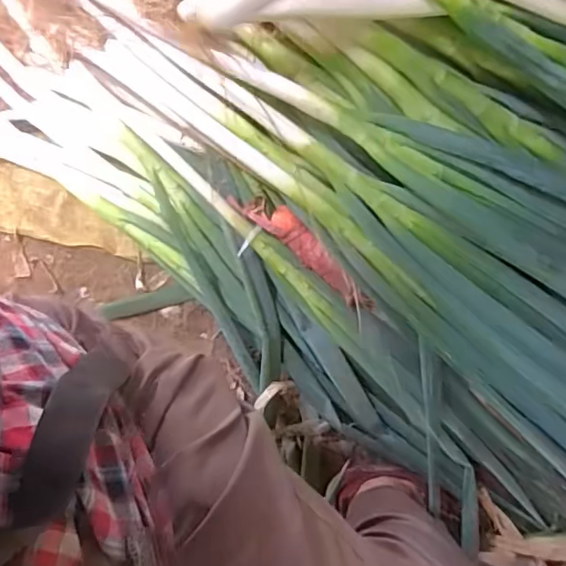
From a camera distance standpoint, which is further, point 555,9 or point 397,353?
point 397,353

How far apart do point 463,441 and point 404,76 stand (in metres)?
0.43

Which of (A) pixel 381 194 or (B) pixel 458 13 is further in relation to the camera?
(A) pixel 381 194

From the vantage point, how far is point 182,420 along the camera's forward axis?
36.1 centimetres

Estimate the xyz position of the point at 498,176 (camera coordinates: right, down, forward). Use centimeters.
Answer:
(22.2, -11.0, 56.6)

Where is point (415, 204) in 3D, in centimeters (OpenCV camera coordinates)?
(14.2, -8.4, 59.0)

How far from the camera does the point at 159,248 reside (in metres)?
0.78

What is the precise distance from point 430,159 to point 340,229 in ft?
0.41

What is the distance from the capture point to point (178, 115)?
2.153 ft

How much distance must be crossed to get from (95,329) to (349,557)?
0.776ft

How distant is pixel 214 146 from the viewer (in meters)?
0.66

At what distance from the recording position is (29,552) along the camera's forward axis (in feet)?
0.80

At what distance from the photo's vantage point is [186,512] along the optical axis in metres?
0.32

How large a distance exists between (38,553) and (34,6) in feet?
2.17

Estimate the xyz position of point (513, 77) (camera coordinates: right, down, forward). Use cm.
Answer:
(23.9, -21.2, 56.8)

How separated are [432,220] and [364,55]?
18.8 cm

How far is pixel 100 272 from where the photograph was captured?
81.5 centimetres

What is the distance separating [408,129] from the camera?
1.884 feet

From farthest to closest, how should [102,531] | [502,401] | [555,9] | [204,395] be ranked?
[502,401] > [555,9] > [204,395] > [102,531]

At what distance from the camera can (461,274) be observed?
59.6 cm

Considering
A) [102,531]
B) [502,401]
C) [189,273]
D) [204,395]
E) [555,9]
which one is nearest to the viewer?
[102,531]

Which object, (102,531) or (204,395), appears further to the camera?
(204,395)

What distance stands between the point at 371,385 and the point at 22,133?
63.3 centimetres
